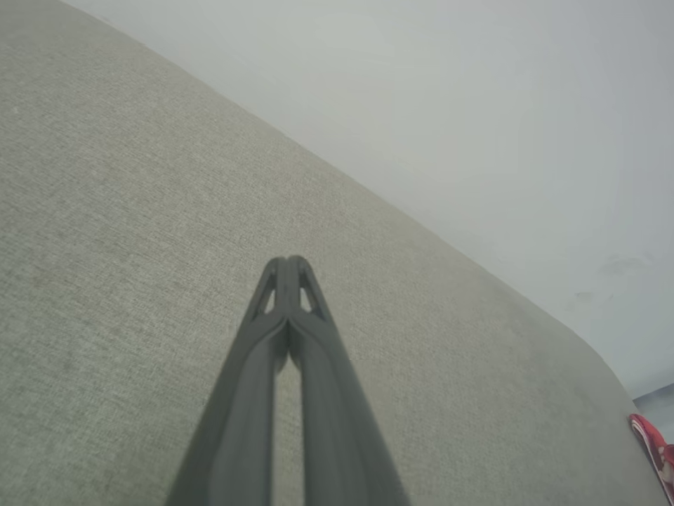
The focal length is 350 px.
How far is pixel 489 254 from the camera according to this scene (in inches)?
30.48

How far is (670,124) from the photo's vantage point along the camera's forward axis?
0.588 m

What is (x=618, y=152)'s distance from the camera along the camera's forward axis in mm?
623

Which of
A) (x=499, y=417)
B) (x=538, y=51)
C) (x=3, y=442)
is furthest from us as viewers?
(x=538, y=51)

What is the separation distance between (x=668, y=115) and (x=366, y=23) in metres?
0.522

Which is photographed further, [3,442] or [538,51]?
[538,51]

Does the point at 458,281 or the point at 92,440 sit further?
the point at 458,281

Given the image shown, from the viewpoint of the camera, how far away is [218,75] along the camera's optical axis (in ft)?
1.834

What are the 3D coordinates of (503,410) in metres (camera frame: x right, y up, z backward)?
(0.147, -0.139, -0.318)

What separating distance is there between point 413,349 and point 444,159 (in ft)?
1.475

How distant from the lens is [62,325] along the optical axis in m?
0.150

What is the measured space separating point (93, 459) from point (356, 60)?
582mm

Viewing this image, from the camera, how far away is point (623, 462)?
1.354ft

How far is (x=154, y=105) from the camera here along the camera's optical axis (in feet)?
0.977

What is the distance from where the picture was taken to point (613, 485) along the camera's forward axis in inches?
14.41

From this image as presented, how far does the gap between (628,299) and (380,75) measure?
78.7 centimetres

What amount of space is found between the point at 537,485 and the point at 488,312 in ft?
0.608

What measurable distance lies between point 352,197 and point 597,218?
57.9cm

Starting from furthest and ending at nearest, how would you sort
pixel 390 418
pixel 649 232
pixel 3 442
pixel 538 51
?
1. pixel 649 232
2. pixel 538 51
3. pixel 390 418
4. pixel 3 442

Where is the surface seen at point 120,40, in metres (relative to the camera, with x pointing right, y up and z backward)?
(-0.246, 0.244, -0.354)

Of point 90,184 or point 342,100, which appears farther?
point 342,100

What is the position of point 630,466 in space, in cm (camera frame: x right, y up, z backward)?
(34.1, -25.0, -41.6)

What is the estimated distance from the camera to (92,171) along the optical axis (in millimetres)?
208
